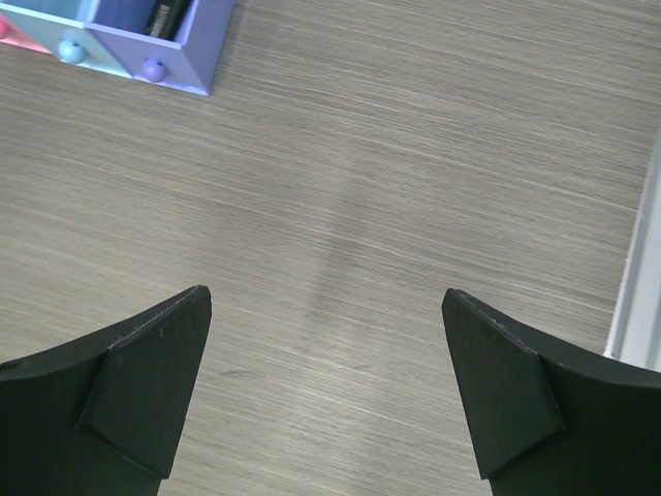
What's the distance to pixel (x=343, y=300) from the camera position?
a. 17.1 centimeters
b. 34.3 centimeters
b
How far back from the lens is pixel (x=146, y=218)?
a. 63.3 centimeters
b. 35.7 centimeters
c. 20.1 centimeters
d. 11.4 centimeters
b
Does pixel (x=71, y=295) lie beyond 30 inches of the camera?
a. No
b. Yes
a
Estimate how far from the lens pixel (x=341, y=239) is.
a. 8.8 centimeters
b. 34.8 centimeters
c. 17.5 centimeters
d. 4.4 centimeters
b
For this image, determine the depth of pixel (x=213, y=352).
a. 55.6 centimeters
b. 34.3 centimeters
b
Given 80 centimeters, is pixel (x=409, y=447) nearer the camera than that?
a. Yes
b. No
a
